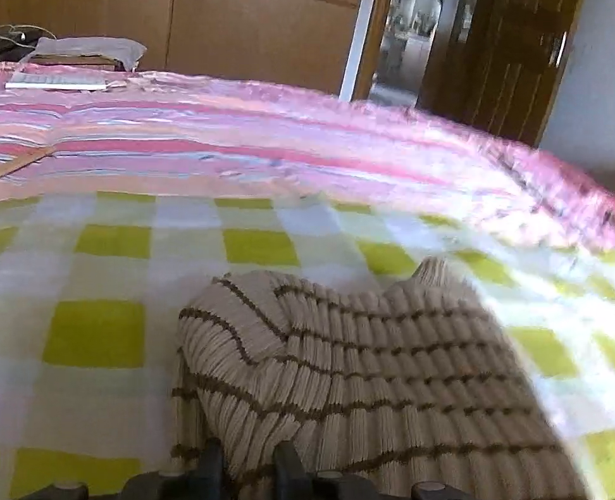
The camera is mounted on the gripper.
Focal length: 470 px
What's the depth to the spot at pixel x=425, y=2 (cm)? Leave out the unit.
438.2

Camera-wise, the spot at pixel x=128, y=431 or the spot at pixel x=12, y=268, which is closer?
spot at pixel x=128, y=431

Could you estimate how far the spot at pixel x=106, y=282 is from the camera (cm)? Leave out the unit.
28.5

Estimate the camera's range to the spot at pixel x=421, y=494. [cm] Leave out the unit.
8.6

